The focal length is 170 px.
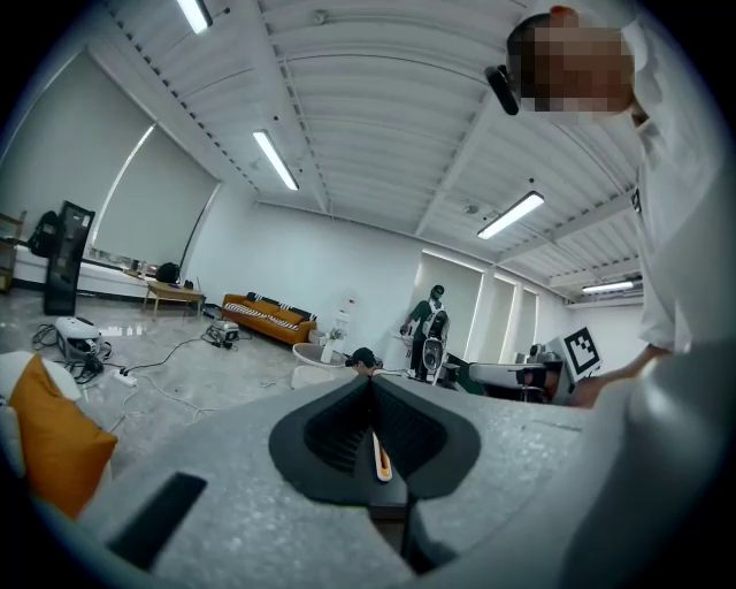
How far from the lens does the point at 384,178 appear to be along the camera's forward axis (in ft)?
7.623

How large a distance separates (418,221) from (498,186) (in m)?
1.642

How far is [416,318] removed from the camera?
2679mm

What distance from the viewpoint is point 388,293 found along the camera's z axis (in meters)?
3.437

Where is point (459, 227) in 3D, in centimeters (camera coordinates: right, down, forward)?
(168.8, -116.2, 291.2)

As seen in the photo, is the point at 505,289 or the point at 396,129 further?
the point at 505,289

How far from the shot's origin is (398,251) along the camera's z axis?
11.649 feet

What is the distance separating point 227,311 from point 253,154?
2.894 m

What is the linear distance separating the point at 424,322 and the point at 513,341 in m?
2.920

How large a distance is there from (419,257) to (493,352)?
9.477 ft

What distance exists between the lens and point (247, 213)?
11.710 ft

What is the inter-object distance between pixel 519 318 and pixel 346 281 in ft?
13.816

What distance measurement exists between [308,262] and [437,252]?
276.6 centimetres

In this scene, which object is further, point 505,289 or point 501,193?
point 505,289

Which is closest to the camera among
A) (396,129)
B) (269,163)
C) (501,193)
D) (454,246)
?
(396,129)

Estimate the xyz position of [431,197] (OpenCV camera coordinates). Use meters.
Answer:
(0.975, -1.427, 2.408)

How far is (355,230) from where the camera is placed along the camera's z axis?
3.595 meters

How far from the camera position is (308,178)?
249.2cm

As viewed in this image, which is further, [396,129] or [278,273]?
[278,273]

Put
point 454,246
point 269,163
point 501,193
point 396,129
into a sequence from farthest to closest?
point 454,246, point 269,163, point 501,193, point 396,129

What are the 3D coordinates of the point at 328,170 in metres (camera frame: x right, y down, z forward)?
(-0.647, -1.915, 2.440)

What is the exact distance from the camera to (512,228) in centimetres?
233.5

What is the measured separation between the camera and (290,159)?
223.5 cm
